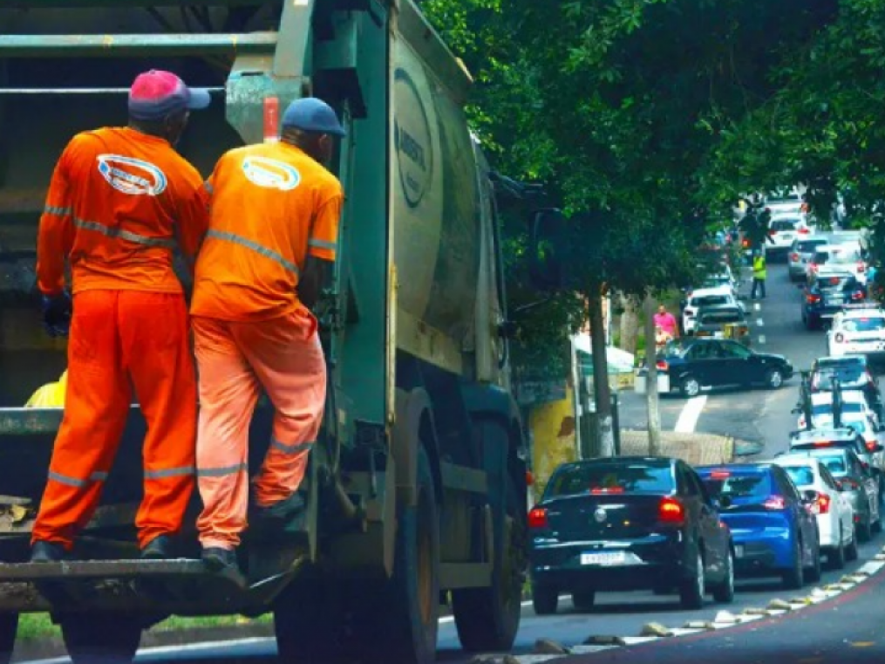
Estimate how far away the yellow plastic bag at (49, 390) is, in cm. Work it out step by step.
Opposite edges: (26, 402), (65, 402)
Physical span ≈ 15.5 cm
Apparent span = 65 - 26 = 39 px
Focal length ≈ 2340 px
Depth = focal length × physical span / apparent span = 2340 × 15.5 / 39 = 930.0 cm
